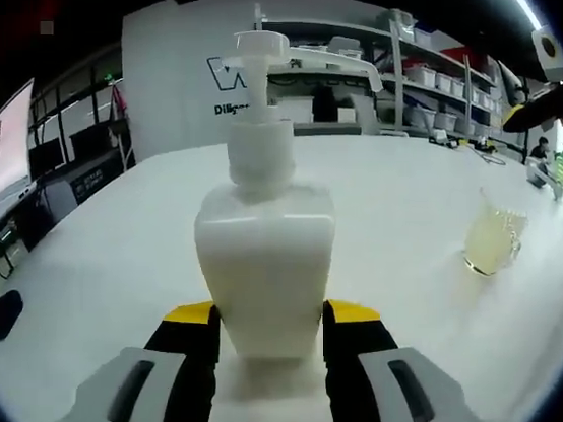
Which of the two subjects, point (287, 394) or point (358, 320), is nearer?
point (358, 320)

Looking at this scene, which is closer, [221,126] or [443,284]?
[443,284]

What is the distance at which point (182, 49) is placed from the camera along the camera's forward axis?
5.759 feet

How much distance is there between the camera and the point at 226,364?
130 millimetres

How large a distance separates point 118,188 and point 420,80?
3.068 m

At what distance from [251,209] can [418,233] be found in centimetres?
28.1

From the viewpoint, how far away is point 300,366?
129 mm

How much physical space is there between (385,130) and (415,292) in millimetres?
2279

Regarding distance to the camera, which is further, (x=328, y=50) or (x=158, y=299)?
(x=328, y=50)

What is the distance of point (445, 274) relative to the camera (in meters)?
0.190

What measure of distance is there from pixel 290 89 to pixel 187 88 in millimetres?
1180

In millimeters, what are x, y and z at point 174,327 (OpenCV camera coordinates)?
(-48, 53, 77)

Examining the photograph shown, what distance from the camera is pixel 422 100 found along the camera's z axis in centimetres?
230.7

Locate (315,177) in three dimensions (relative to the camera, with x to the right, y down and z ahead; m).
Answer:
(0.079, -0.079, 0.490)

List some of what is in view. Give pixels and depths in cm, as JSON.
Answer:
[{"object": "bottle", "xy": [264, 261], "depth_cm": 7.7}]

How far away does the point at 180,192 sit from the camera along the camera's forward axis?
456 millimetres

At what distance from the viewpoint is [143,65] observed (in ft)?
5.697

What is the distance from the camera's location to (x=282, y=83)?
6.812ft
